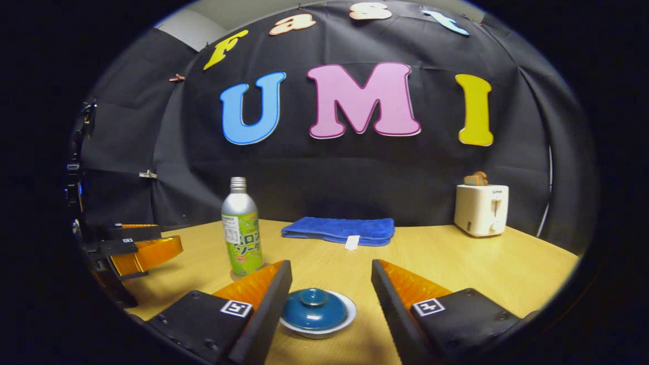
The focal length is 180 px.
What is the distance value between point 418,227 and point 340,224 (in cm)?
30.1

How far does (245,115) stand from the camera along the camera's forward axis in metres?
0.670

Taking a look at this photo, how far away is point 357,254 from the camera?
1.328 ft

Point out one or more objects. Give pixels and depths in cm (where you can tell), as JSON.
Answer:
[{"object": "toaster", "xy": [481, 207], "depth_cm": 34.8}, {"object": "teacup", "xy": [338, 322]}, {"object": "blue lid", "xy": [314, 309]}, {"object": "water bottle", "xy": [240, 233]}, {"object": "blue towel", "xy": [338, 231], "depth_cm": 54.7}]

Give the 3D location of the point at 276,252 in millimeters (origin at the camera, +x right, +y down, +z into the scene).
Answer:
(-125, 205, 417)

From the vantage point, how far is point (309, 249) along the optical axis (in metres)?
0.445

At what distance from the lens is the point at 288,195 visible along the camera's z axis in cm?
71.6

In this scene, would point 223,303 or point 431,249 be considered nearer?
point 223,303

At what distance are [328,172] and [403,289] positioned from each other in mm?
575

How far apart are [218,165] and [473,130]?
1102 millimetres

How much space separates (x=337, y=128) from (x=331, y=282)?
526mm

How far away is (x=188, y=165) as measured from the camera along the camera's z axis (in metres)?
0.812

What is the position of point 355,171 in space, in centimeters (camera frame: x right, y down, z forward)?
(11.0, -4.3, 62.1)

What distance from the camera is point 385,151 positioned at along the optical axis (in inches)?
22.60

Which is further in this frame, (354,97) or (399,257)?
(354,97)

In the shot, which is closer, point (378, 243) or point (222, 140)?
point (378, 243)

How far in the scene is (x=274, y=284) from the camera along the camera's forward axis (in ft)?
0.316

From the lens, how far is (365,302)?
0.665 feet
